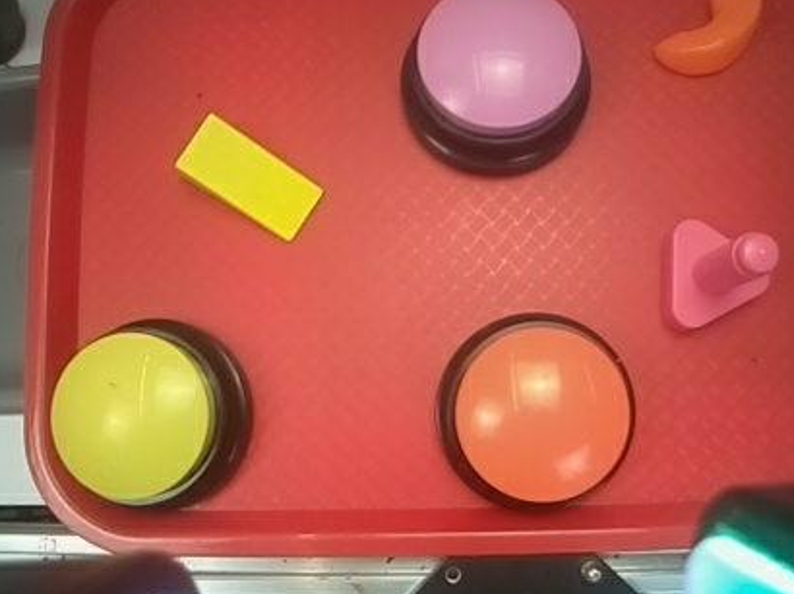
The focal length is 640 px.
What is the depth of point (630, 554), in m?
0.287
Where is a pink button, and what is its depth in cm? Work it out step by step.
Position in the image: (498, 68)
Edge pixels: (414, 65), (582, 51)
Size in the image = sqrt((582 - 414)^2 + (65 - 51)^2) = 169 px
Actual size ≈ 7.4 cm
Distance from the camera = focal length * actual size / size in the image = 640 * 7.4 / 169 = 28.0 cm
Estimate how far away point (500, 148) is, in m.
0.284
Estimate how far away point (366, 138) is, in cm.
30.5
